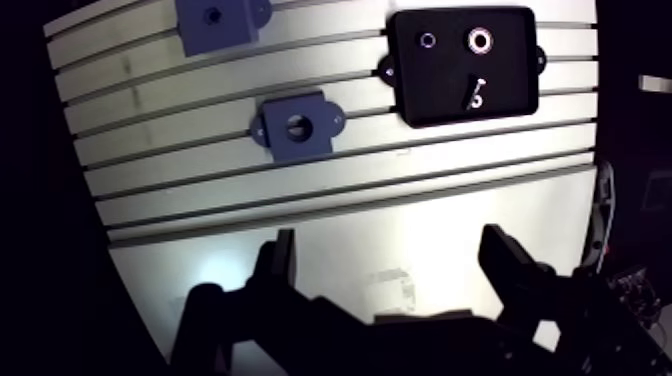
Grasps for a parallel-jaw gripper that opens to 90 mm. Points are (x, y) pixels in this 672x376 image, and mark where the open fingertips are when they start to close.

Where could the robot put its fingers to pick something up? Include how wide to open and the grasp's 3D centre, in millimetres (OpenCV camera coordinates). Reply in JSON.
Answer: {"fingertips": [[263, 129], [334, 117]], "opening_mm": 90, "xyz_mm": [-28, -85, 474]}

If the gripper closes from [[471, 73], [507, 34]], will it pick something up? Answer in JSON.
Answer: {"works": false, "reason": "slips"}

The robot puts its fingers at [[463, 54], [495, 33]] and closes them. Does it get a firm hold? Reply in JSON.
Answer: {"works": true}

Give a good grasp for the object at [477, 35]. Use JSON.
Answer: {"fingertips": [[476, 62], [479, 19]]}

